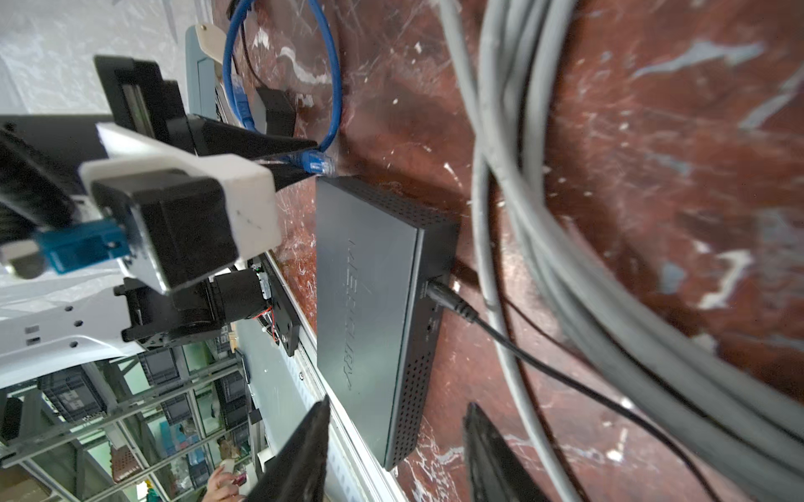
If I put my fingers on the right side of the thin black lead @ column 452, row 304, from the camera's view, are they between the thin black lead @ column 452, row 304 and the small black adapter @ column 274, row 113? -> No.
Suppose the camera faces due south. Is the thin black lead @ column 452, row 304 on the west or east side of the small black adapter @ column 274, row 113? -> West.
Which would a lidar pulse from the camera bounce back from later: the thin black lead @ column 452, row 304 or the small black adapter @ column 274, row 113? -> The small black adapter.
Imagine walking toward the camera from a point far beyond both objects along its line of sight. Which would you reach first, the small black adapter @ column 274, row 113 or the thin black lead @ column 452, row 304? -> The small black adapter.
